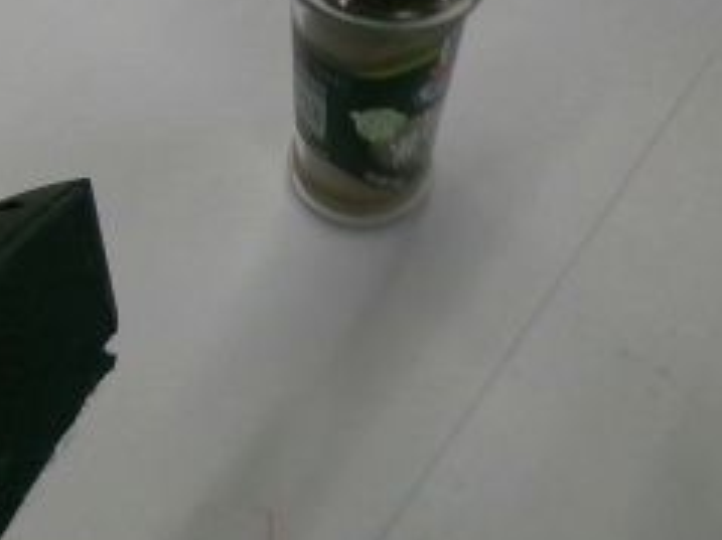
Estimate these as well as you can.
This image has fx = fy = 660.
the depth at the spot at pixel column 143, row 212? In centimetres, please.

Its depth is about 18.6 centimetres.

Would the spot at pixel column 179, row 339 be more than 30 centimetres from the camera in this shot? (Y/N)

N

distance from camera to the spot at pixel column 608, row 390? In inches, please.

It's about 6.6 inches away.

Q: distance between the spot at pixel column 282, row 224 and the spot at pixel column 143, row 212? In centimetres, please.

About 3.9 centimetres, straight-line.

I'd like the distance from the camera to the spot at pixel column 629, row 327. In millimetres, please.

The spot at pixel column 629, row 327 sits about 177 millimetres away.

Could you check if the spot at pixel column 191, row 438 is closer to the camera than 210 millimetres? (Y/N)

Y

